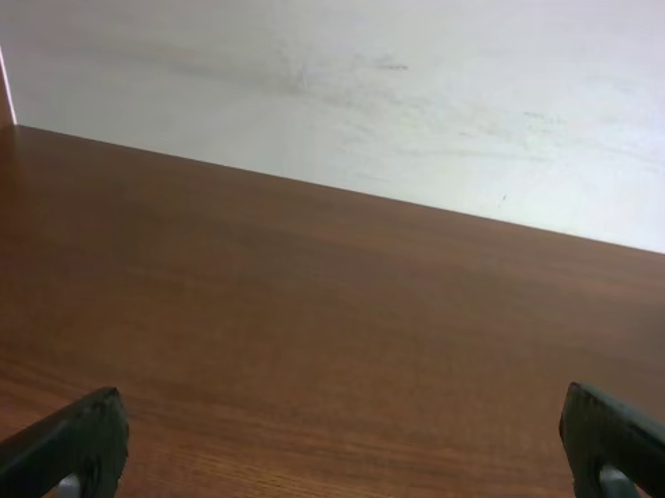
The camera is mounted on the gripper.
camera distance difference the point at (535, 213) vs the point at (256, 269) ... 0.168 meters
camera distance difference the point at (420, 140) vs the point at (388, 318) ... 0.190 meters
the point at (348, 157) camera distance ... 0.617 meters
Distance (the point at (256, 269), the point at (388, 318)) ... 0.136 meters
the point at (165, 36) z-depth ... 0.586 meters
